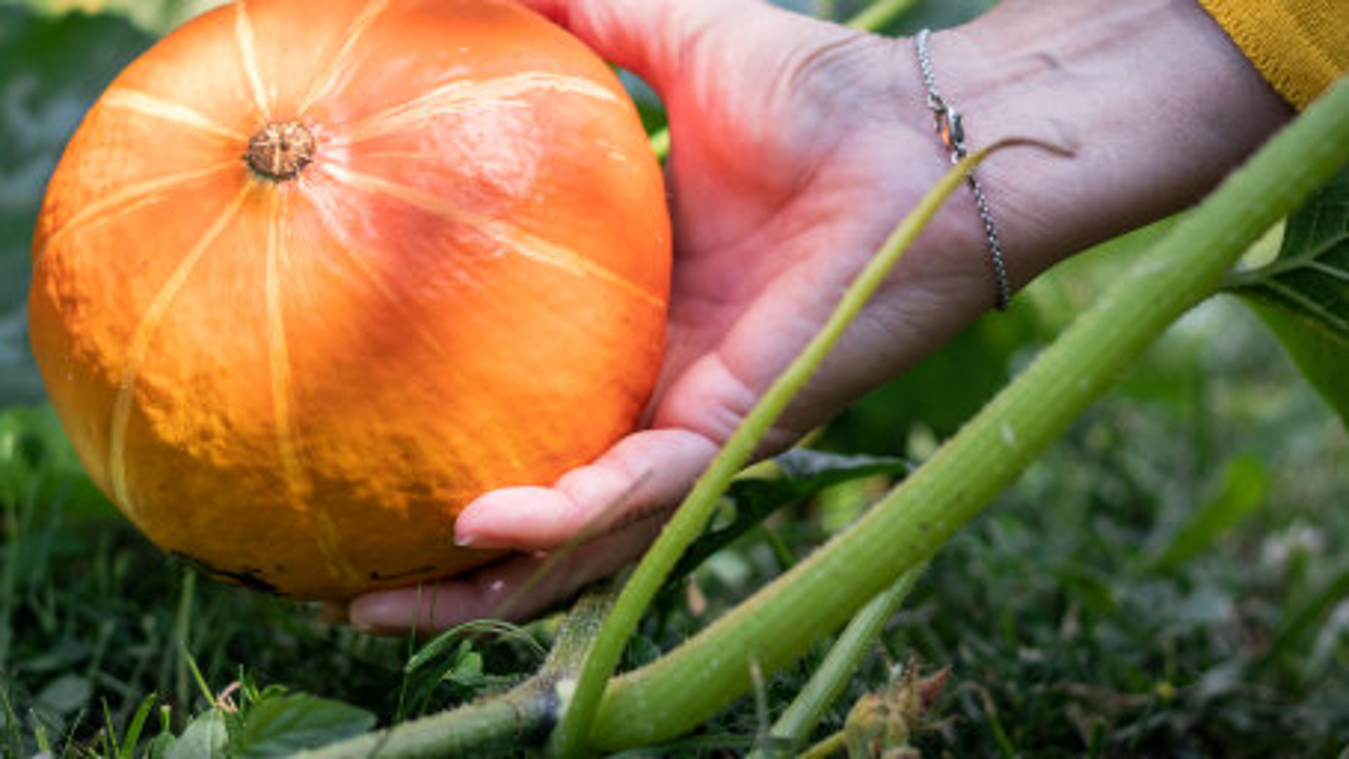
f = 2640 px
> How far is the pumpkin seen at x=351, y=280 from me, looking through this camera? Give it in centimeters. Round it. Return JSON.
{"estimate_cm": 53}
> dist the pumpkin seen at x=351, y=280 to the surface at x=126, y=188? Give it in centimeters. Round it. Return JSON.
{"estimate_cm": 5}
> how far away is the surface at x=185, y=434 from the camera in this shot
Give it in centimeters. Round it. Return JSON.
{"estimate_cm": 53}
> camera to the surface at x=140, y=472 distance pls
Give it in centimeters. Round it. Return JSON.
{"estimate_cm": 55}
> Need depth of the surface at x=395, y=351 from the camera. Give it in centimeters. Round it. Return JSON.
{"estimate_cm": 53}
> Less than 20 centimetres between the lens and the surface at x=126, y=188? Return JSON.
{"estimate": false}
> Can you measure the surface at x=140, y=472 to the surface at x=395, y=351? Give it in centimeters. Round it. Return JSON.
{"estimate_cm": 6}
